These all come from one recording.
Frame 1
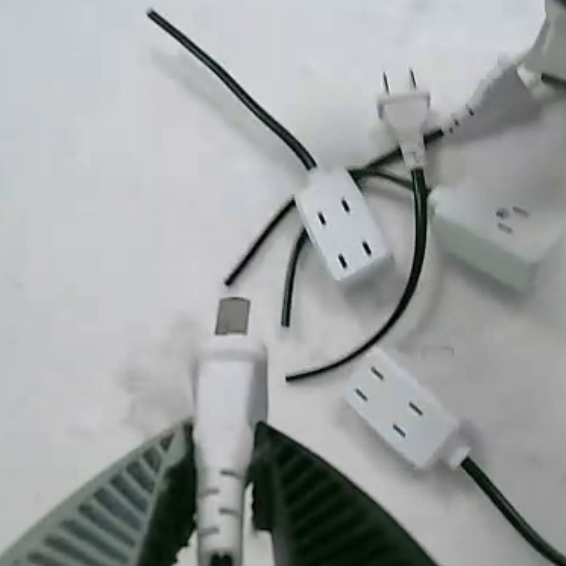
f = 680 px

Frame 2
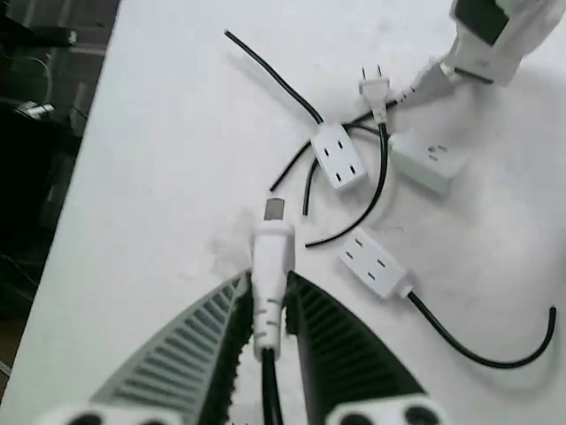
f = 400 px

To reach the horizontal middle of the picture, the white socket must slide left.
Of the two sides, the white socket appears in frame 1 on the right.
